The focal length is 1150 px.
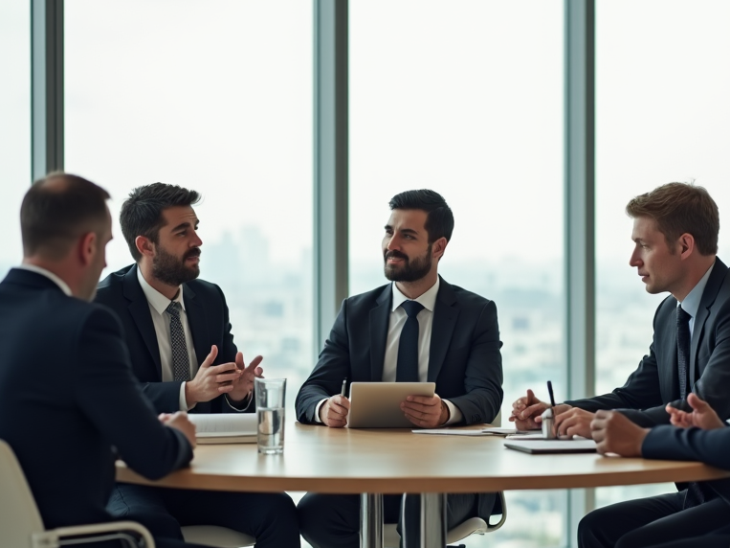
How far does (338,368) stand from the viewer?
4.11 meters

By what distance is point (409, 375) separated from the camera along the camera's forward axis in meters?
4.04

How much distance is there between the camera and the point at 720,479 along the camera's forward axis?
2.95 m

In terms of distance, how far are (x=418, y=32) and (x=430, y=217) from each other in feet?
5.50

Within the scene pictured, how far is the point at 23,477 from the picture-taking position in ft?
7.37

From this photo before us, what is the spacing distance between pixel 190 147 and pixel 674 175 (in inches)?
107

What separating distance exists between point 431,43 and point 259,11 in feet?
2.98

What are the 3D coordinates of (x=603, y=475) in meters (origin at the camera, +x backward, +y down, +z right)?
(-2.39, 0.42, 0.50)

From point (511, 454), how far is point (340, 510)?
1.04m

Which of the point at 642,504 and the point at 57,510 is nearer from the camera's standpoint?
the point at 57,510

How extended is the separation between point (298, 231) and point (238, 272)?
354mm

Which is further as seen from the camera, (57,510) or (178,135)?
(178,135)

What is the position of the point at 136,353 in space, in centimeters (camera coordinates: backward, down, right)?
(-374, 26, -74)

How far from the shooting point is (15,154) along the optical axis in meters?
4.76

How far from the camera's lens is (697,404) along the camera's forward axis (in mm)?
2739

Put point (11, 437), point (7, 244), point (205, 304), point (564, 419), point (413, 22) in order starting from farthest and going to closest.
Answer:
point (413, 22), point (7, 244), point (205, 304), point (564, 419), point (11, 437)

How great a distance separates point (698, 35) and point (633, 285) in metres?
1.48

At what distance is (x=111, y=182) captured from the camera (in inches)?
194

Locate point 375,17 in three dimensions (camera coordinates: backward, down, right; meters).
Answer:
(-5.53, -1.22, 0.05)

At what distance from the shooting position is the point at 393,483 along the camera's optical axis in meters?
2.29

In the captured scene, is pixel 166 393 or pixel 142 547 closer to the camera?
pixel 142 547

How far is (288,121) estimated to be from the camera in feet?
17.6

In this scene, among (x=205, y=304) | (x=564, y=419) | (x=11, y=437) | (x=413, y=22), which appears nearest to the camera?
(x=11, y=437)
